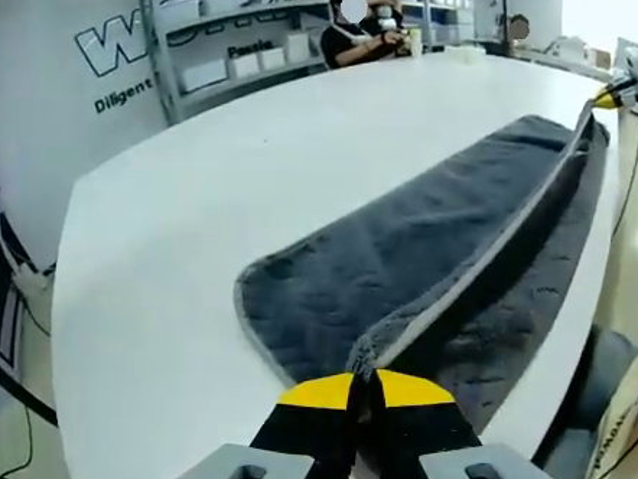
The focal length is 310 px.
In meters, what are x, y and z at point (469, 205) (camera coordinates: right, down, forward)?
(0.165, -0.038, 0.306)

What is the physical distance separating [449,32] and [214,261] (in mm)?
4699

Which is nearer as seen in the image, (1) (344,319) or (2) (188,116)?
(1) (344,319)

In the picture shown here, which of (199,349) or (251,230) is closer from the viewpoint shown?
(199,349)

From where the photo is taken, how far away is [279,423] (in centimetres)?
7.9

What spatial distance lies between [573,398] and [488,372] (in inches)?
15.29

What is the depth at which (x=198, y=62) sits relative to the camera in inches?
88.49

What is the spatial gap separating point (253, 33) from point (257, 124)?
2.45 metres

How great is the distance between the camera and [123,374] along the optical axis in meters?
0.23

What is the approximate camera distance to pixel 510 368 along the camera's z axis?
0.535ft

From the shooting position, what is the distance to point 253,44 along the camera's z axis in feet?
8.12

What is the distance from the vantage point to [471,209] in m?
0.30

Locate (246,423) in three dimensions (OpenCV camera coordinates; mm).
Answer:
(-55, 128, 183)

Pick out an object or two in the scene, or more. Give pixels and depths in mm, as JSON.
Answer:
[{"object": "white counter", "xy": [169, 269], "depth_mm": 333}, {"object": "grey towel", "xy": [400, 247], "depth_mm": 273}]

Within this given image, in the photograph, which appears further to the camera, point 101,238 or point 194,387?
point 101,238

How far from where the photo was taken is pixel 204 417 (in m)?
0.19

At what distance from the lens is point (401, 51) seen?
1423 mm

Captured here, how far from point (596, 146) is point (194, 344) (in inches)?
27.95
